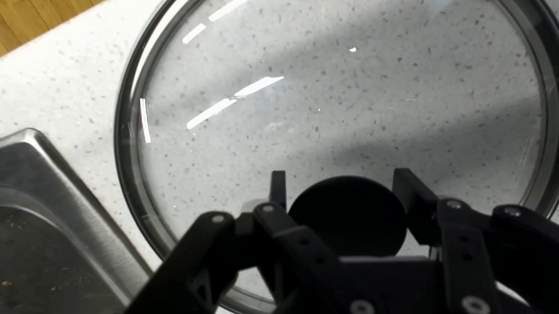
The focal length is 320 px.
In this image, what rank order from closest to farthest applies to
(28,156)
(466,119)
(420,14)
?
(420,14), (466,119), (28,156)

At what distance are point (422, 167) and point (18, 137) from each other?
0.27m

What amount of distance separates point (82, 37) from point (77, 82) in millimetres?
28

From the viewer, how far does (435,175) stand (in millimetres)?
211

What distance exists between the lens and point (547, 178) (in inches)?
8.05

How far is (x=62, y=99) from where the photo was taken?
203 millimetres

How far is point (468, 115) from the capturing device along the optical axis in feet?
0.64

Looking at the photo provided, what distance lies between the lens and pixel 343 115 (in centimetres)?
19.8

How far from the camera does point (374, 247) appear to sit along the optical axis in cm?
15.3

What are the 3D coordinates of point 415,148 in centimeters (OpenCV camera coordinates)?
(8.5, -0.3, 20.4)

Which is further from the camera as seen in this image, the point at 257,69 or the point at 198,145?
the point at 198,145

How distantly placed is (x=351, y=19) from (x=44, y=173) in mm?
227

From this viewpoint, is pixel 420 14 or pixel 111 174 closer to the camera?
pixel 420 14

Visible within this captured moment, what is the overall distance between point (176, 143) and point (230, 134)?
0.04 metres

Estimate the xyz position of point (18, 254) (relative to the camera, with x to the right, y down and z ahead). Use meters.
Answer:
(-0.356, 0.137, 0.431)

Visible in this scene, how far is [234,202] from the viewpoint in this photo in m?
0.23

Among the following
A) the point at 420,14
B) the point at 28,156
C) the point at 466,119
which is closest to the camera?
the point at 420,14

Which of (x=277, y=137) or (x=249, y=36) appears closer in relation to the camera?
(x=249, y=36)

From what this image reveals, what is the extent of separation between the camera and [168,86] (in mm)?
196

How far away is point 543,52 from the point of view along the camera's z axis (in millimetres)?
176

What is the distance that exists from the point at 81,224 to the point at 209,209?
0.10 m

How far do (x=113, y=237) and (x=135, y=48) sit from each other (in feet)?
0.48

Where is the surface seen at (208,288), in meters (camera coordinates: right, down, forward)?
(-0.024, 0.043, 0.101)
